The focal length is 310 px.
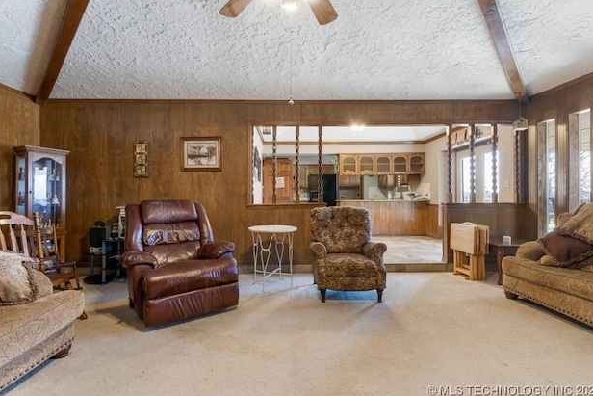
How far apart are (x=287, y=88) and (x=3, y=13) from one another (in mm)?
2993

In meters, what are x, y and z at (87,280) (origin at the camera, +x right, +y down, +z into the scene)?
(-2.75, 1.09, 4.09)

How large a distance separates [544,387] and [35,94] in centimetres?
608

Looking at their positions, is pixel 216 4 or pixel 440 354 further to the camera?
pixel 216 4

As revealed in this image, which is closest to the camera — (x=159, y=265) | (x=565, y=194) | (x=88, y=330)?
(x=88, y=330)

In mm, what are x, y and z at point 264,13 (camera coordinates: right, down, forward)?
(-326, -1863, 3134)

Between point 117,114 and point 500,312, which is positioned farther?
point 117,114

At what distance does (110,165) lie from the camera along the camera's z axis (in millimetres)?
4546

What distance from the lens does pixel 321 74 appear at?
4078 millimetres

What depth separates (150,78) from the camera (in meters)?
4.06

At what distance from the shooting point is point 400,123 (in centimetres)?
485

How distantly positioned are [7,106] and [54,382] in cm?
370

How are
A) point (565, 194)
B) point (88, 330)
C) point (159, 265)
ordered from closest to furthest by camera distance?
point (88, 330), point (159, 265), point (565, 194)

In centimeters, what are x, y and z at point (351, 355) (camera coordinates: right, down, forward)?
(39, 109, 219)

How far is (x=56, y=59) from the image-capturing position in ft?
11.7

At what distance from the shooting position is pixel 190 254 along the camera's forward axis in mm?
3342

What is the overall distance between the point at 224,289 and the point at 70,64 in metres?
3.30

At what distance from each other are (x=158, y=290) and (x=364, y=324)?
69.8 inches

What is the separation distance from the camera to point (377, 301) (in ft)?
10.8

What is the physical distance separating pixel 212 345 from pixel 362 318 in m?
1.33

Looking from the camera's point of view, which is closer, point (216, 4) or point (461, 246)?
point (216, 4)

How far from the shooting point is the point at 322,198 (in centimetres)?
476

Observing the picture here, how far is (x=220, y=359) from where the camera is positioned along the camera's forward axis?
2131 millimetres
